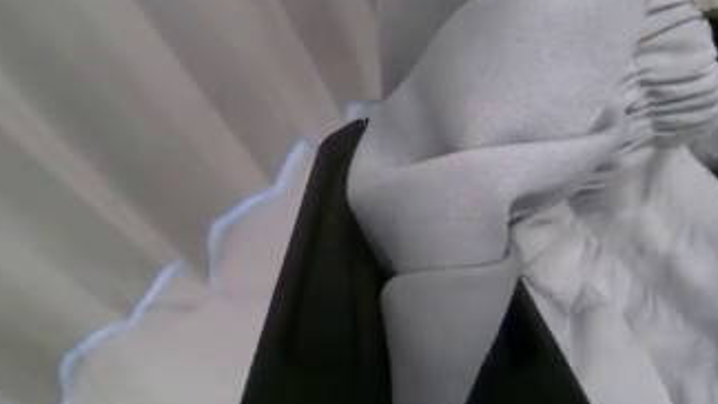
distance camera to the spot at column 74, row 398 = 144.5 centimetres
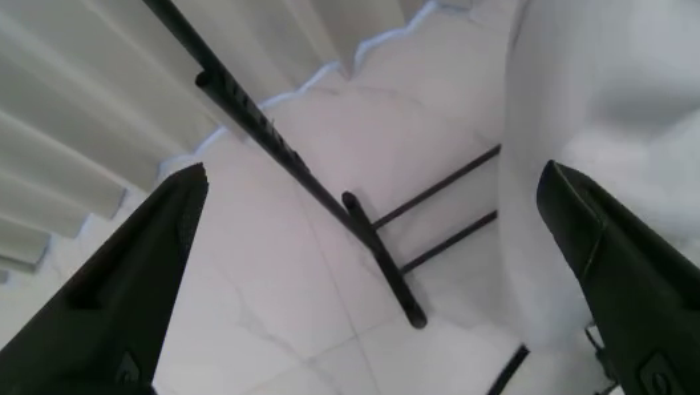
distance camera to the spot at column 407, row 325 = 103.8 centimetres
